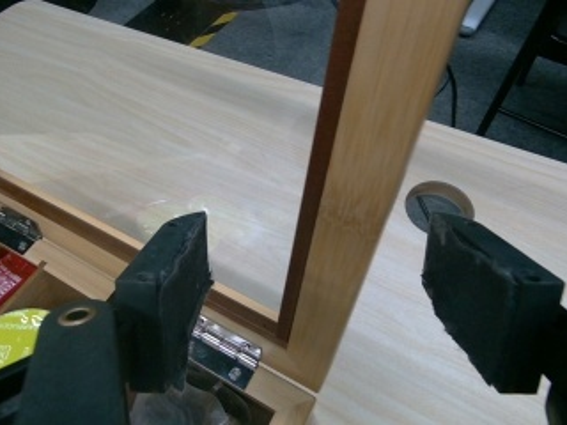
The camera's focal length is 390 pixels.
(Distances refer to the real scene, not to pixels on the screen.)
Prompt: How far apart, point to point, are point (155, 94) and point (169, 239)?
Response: around 32.6cm

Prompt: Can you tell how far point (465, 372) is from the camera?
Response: around 22.6cm

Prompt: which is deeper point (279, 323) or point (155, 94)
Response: point (155, 94)

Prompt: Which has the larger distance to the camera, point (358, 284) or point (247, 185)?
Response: point (247, 185)

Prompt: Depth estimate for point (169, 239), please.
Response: around 8.4cm

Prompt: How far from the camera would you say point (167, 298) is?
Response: around 6.9cm

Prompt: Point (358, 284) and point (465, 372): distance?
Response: around 15.7cm

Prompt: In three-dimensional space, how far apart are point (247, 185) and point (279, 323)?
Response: around 17.4cm

